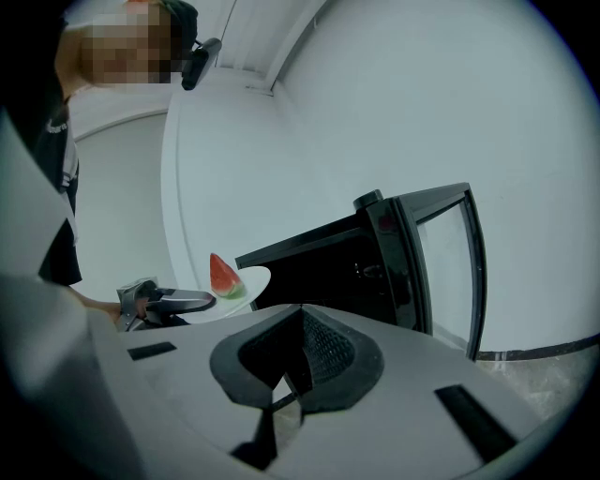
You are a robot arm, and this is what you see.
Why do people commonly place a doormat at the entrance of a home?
A doormat allows people to wipe dirt and moisture from their shoes before entering.
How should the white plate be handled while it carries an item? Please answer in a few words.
Keep it level and steady.
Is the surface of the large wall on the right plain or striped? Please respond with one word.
Plain
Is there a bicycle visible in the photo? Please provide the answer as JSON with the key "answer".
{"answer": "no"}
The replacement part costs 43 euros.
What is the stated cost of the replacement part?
The replacement part costs 43 euros.
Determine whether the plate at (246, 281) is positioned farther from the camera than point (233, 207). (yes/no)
no
